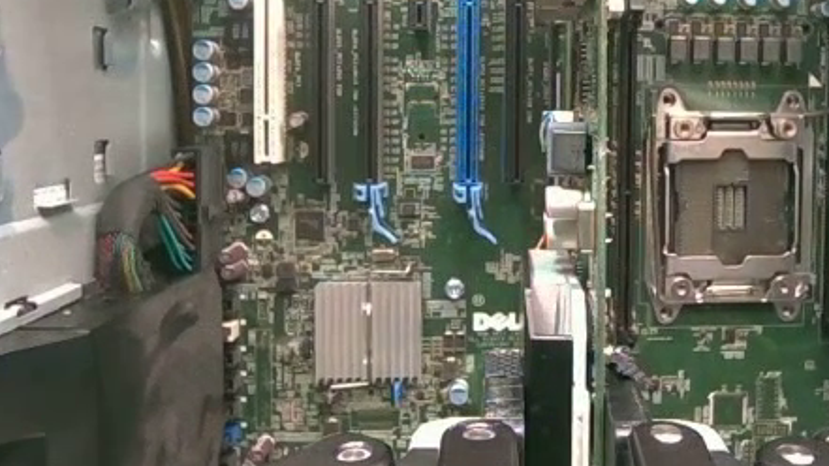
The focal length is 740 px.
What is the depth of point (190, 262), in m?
0.288
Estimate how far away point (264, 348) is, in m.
0.313
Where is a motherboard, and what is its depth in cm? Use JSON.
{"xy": [395, 89], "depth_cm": 31.5}
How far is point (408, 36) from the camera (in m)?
0.314
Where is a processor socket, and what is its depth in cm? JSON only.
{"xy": [728, 183], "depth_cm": 32.4}
